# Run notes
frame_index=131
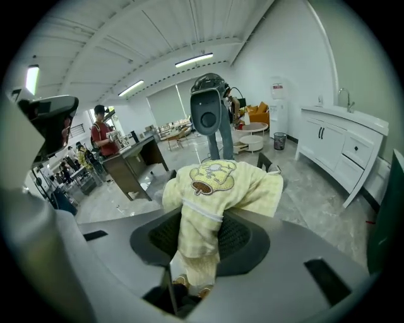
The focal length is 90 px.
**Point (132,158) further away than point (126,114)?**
no

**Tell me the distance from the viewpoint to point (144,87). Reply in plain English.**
11.0 ft, roughly.

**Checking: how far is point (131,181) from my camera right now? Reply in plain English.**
It's roughly 3.3 ft from the lens.

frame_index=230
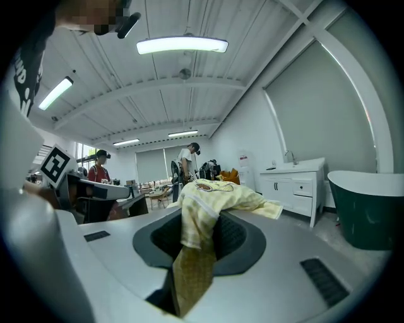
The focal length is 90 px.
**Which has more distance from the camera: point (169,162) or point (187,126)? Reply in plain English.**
Point (169,162) is the more distant one.

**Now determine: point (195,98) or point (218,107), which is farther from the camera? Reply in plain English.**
point (218,107)

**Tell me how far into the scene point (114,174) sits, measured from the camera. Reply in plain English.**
Close to 12.5 ft.

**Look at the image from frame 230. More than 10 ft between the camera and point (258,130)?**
no

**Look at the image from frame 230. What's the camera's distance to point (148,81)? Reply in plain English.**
Approximately 4.6 ft.

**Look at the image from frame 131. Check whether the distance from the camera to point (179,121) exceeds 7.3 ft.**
yes

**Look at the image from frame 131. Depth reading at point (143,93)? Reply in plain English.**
Roughly 11.7 ft.

